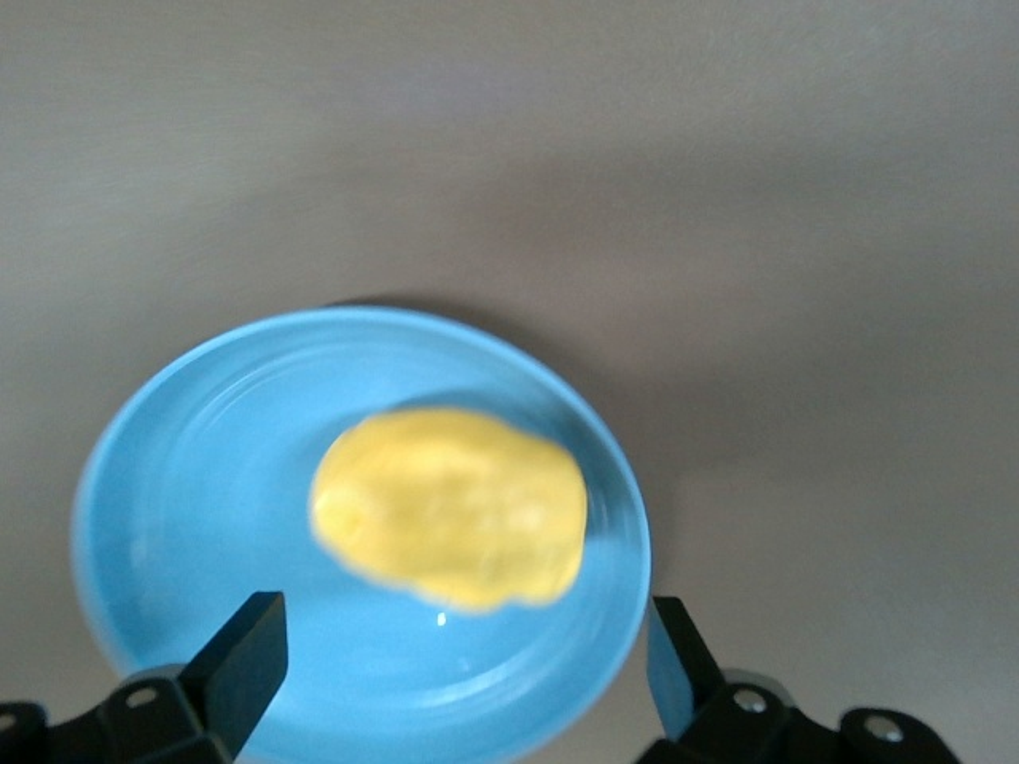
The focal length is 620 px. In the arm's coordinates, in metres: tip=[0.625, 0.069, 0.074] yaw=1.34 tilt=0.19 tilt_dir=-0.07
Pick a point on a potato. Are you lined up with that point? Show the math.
Potato: at (449, 506)
Spot straight below the gripper: (474, 559)
Offset right in the image ≈ -0.007 m
Offset up in the image ≈ 0.016 m
Image right, in the arm's axes = (cos(yaw), sin(yaw)) = (cos(1.34), sin(1.34)) = (0.229, 0.973)
Image up, in the arm's axes = (-sin(yaw), cos(yaw)) = (-0.973, 0.229)
Move = offset right · image right + offset up · image up = -0.007 · (0.229, 0.973) + 0.016 · (-0.973, 0.229) = (-0.017, -0.003) m
Goal = tip + move = (0.625, 0.069) + (-0.017, -0.003) = (0.608, 0.066) m
Length of the move = √((-0.017)² + (-0.003)²) = 0.017 m
Lined up (within 0.02 m)? 0.017 < 0.02, so yes
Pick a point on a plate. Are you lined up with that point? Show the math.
Plate: at (174, 494)
Spot straight below the gripper: (474, 559)
Offset right in the image ≈ -0.108 m
Offset up in the image ≈ 0.003 m
Image right, in the arm's axes = (cos(yaw), sin(yaw)) = (cos(1.34), sin(1.34)) = (0.229, 0.973)
Image up, in the arm's axes = (-sin(yaw), cos(yaw)) = (-0.973, 0.229)
Move = offset right · image right + offset up · image up = -0.108 · (0.229, 0.973) + 0.003 · (-0.973, 0.229) = (-0.028, -0.104) m
Goal = tip + move = (0.625, 0.069) + (-0.028, -0.104) = (0.597, -0.035) m
Length of the move = √((-0.028)² + (-0.104)²) = 0.108 m
Lined up (within 0.02 m)? 0.108 ≥ 0.02, so no
